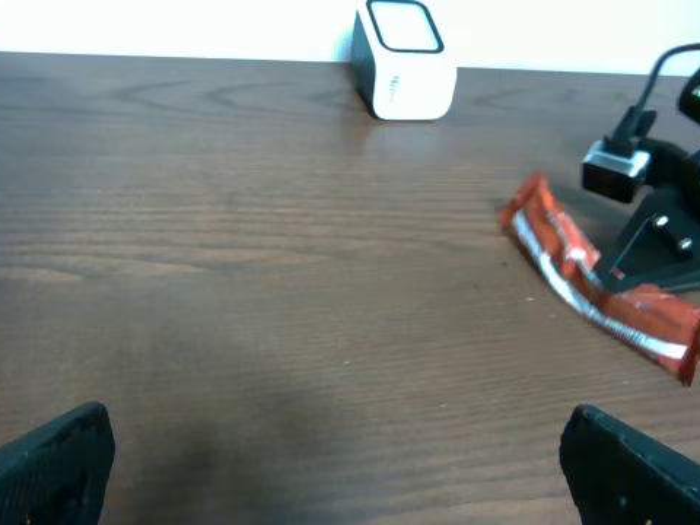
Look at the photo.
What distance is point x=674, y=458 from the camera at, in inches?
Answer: 2.8
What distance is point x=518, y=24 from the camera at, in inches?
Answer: 24.6
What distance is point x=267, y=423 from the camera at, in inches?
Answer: 9.3
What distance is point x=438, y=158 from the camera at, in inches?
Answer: 18.0
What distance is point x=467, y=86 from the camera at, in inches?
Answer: 23.5
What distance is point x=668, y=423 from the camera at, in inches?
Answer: 10.9
